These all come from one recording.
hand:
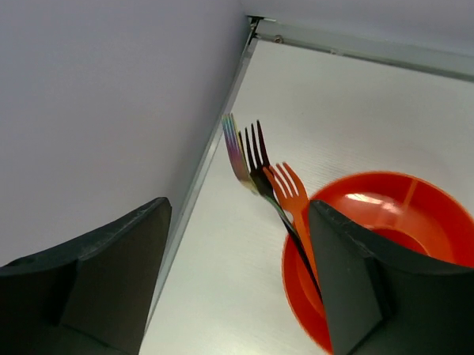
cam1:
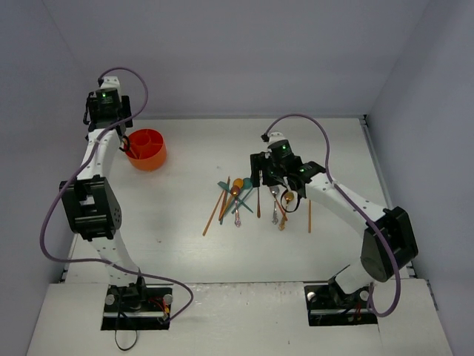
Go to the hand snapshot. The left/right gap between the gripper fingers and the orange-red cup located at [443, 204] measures 155mm to the right.
